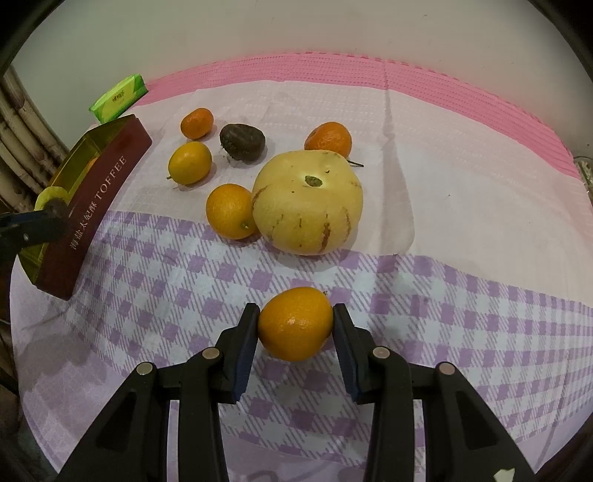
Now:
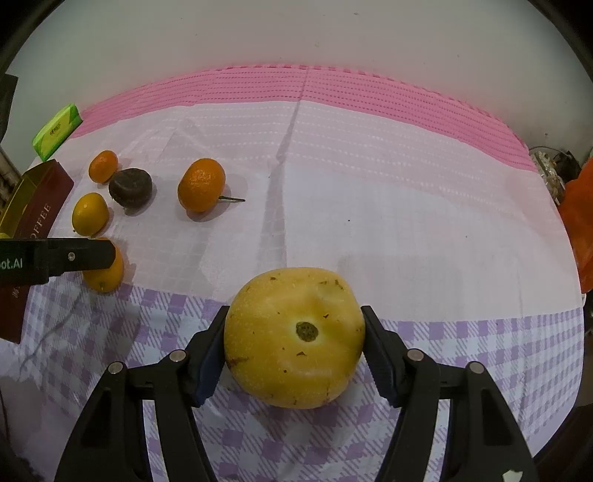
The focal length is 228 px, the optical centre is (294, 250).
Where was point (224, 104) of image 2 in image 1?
[316, 83]
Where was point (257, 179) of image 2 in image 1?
[370, 151]
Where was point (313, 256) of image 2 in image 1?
[427, 218]
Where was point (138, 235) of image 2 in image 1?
hidden
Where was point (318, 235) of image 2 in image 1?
[429, 203]
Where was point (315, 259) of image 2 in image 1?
[429, 222]
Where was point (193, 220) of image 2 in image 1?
hidden
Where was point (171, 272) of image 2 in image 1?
hidden
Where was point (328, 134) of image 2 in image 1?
[419, 122]
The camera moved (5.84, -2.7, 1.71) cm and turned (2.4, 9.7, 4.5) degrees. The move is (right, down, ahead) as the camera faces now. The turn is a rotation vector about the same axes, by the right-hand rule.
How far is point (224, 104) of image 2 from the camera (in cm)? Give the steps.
Match in image 1: (316, 83)
Lens distortion: too large to triangulate
Estimated depth ≈ 23.5 cm
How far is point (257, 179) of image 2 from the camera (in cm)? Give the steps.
Match in image 1: (370, 151)
Lens distortion: too large to triangulate
Estimated depth ≈ 17.3 cm
